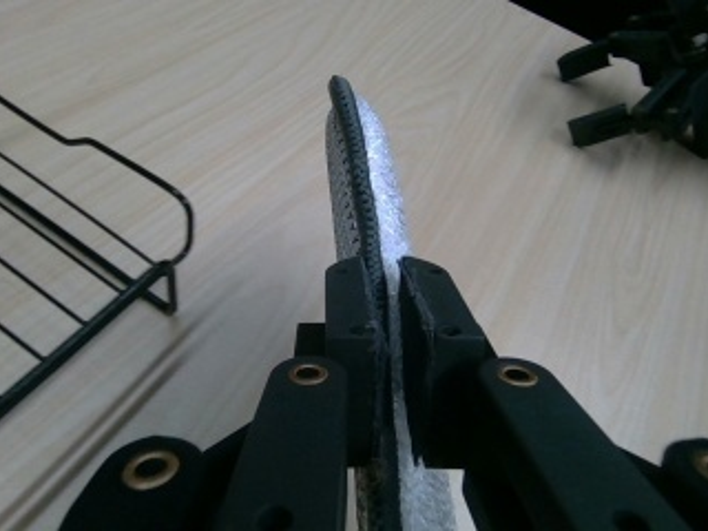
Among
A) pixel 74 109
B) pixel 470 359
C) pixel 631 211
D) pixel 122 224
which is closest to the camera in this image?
pixel 470 359

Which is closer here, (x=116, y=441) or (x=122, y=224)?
(x=116, y=441)

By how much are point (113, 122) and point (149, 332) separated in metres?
0.144

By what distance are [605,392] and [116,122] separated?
1.028 feet

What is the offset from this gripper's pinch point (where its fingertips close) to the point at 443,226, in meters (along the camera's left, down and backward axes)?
(-0.048, -0.031, -0.182)

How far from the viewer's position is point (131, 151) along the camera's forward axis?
272 millimetres

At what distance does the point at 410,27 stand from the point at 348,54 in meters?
0.088

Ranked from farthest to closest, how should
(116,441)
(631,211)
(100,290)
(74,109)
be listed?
(631,211) → (74,109) → (100,290) → (116,441)

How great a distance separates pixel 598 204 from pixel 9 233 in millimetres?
361

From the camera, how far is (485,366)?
74 mm

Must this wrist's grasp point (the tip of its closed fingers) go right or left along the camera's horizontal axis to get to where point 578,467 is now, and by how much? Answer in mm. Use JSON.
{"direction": "right", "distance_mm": 18}

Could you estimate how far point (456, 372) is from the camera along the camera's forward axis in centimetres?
7.8

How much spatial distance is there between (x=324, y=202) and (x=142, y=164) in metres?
0.105

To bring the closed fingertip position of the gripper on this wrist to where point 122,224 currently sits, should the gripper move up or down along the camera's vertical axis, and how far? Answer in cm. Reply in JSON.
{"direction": "up", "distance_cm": 2.8}

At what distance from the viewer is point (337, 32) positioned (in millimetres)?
402

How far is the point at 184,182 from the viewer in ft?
0.876

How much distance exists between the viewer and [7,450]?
0.173 metres

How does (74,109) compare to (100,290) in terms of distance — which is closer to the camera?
(100,290)

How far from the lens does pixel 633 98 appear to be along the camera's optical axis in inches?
17.87

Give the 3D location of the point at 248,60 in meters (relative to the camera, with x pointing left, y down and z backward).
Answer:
(0.077, -0.150, -0.350)

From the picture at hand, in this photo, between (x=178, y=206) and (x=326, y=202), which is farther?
(x=326, y=202)

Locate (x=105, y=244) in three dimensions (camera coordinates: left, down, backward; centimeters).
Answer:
(12.2, -1.0, -23.2)

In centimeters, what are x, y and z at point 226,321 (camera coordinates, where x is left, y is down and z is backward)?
(6.0, 2.6, -22.4)

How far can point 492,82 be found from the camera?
41.4cm

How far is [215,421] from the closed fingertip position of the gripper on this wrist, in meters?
0.119

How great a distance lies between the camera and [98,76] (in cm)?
30.2

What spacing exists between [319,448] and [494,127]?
1.182 ft
